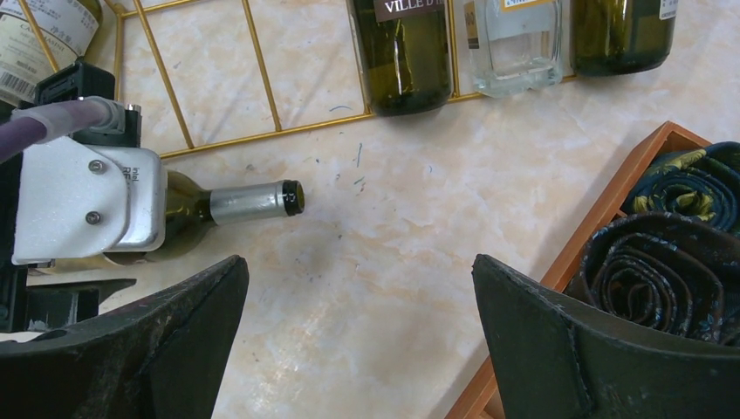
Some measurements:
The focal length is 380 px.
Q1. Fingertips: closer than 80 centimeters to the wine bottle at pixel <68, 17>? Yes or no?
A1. yes

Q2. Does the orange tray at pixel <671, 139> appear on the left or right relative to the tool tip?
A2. right

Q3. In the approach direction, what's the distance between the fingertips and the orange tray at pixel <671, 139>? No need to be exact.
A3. 14 centimeters

